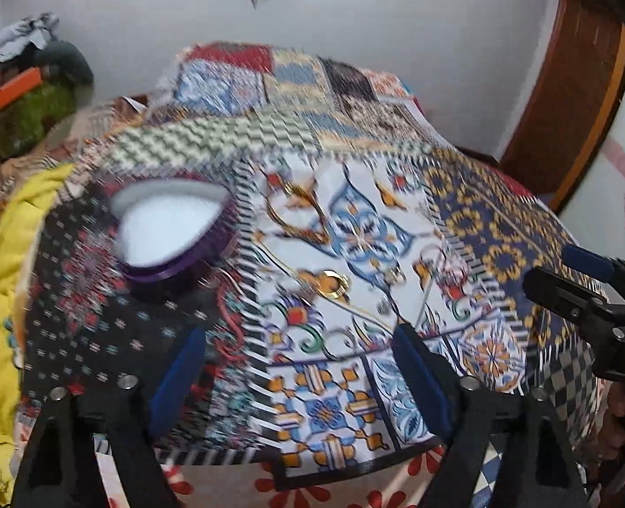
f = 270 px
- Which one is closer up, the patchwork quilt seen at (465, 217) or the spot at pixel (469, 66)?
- The patchwork quilt seen at (465, 217).
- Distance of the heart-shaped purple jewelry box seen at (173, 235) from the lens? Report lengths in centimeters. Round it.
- Maybe 17 cm.
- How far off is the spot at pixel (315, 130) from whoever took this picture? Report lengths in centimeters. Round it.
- Estimated at 32 cm.
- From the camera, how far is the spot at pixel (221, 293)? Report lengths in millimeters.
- Close to 172 mm.
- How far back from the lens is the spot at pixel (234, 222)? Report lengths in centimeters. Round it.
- Estimated at 22 cm.
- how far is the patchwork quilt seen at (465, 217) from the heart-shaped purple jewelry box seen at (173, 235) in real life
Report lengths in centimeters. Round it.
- It comes to 28 cm.
